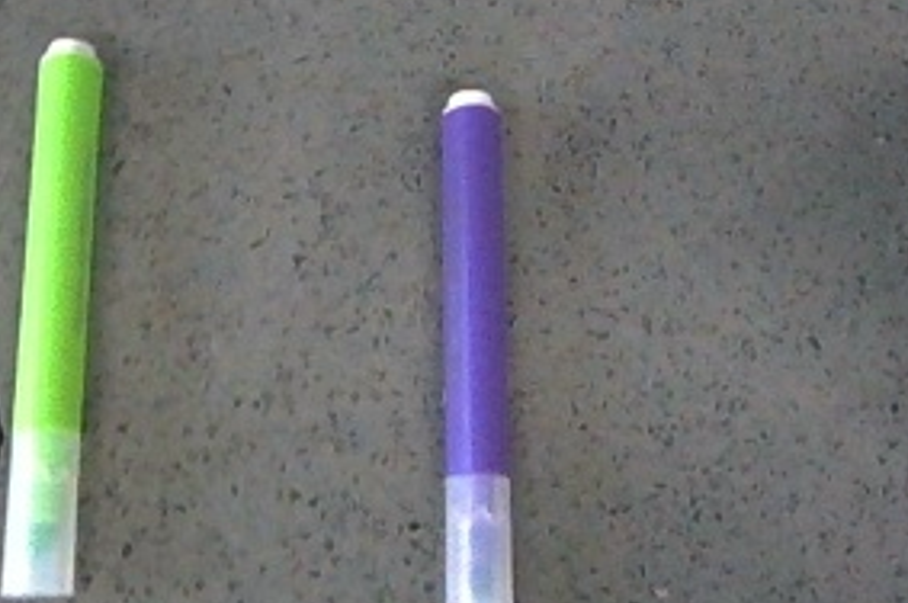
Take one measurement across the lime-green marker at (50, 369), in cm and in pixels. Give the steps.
Actual span ≈ 13.0 cm
Edges: (36, 593), (73, 39)
Apparent span = √((73 - 36)² + (593 - 39)²) = 555 px
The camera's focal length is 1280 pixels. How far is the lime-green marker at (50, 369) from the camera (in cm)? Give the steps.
Depth = focal length × actual span / apparent span = 1280 × 13.0 / 555 = 30.0 cm
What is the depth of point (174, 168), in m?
0.325
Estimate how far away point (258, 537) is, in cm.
29.2
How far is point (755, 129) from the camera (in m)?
0.353
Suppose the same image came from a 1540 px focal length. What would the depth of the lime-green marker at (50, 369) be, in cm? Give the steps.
Depth = focal length × actual span / apparent span = 1540 × 13.0 / 555 = 36.1 cm
